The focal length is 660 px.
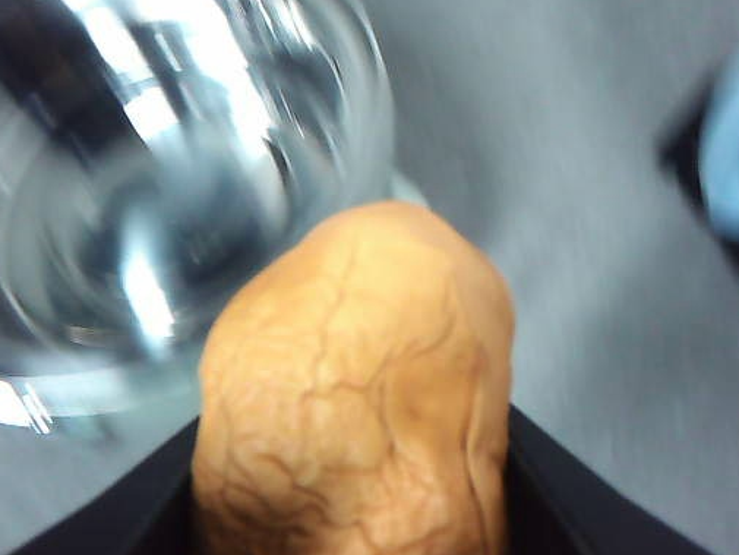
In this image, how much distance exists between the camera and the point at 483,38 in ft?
1.437

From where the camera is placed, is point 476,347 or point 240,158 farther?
point 240,158

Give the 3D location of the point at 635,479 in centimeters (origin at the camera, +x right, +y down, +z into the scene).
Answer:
(13.9, 10.5, 35.4)

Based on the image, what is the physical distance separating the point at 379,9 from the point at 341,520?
424 mm

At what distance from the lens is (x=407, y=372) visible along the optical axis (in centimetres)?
8.6

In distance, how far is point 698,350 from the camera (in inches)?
14.69

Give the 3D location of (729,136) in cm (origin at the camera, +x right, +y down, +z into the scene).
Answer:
(15.6, -6.1, 29.2)

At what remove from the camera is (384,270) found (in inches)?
3.67

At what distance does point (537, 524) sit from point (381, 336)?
34 millimetres

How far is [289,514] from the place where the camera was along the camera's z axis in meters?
0.081

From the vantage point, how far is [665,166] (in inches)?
15.89

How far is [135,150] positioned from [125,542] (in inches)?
13.21

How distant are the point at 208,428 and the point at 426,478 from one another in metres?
0.031

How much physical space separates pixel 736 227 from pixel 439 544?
0.342 meters

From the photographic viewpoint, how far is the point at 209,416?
0.303ft

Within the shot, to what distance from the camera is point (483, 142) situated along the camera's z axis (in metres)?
0.415

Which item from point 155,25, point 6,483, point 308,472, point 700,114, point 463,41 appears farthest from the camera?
point 463,41

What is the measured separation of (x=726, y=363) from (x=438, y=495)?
0.344 meters

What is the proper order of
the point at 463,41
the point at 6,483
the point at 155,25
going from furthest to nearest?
the point at 463,41 > the point at 6,483 > the point at 155,25

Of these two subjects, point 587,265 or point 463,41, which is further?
point 463,41

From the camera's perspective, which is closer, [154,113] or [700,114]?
[154,113]

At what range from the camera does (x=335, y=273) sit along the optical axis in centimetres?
9.4

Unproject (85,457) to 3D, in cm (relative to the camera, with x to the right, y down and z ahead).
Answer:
(-15.6, 9.9, 36.5)
